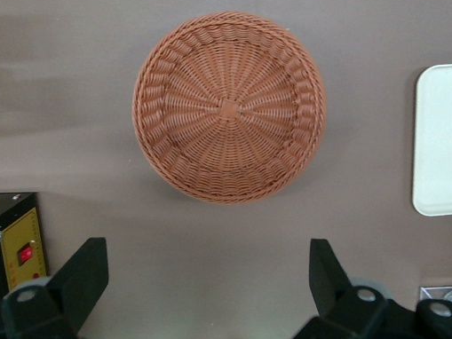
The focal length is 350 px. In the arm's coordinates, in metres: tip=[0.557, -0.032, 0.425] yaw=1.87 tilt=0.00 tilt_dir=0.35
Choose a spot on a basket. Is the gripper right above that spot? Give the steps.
Basket: pixel (230, 106)
Going straight down, the gripper lands at: (228, 122)
Gap right in the image ≈ 0.004 m
Gap up in the image ≈ 0.027 m
Image right, in the arm's axes = (cos(yaw), sin(yaw)) = (cos(1.87), sin(1.87)) = (-0.295, 0.956)
Image up, in the arm's axes = (-sin(yaw), cos(yaw)) = (-0.956, -0.295)
Move = gap right * image right + gap up * image up = 0.004 * (-0.295, 0.956) + 0.027 * (-0.956, -0.295) = (-0.027, -0.004) m
Goal = tip + move = (0.557, -0.032) + (-0.027, -0.004) = (0.530, -0.036) m
Distance to move = sqrt((-0.027)^2 + (-0.004)^2) = 0.027 m
Lined up (within 0.02 m)? 0.027 >= 0.02, so no
